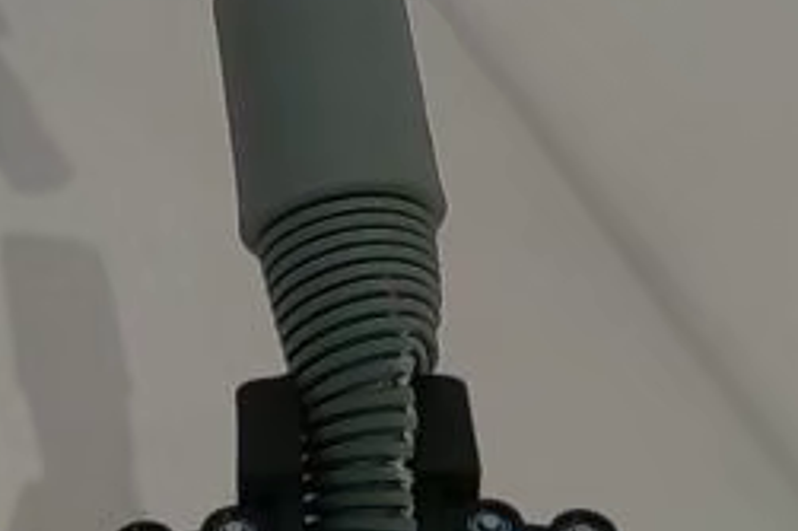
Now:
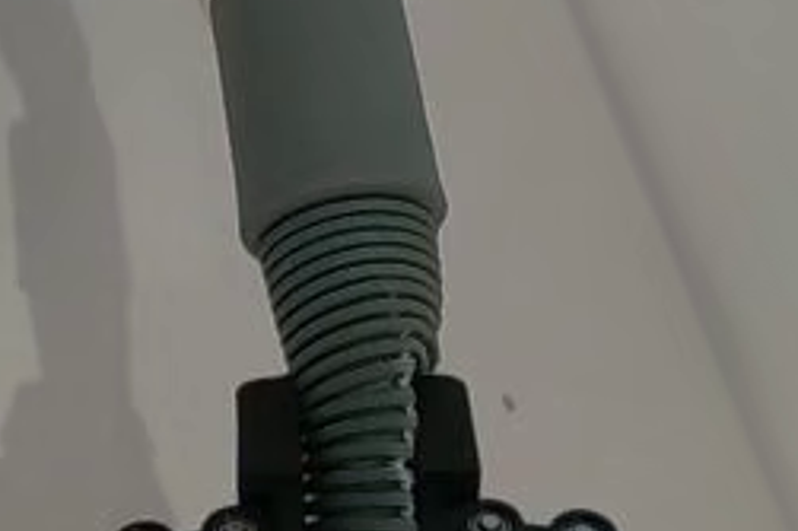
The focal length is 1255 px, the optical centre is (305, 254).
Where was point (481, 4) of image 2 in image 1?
out of view
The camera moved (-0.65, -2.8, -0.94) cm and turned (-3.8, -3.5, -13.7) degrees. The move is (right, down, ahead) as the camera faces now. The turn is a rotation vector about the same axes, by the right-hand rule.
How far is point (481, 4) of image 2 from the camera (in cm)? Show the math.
Same point in image 1: out of view, so can't triangulate
Estimated depth ~ 49.1 cm
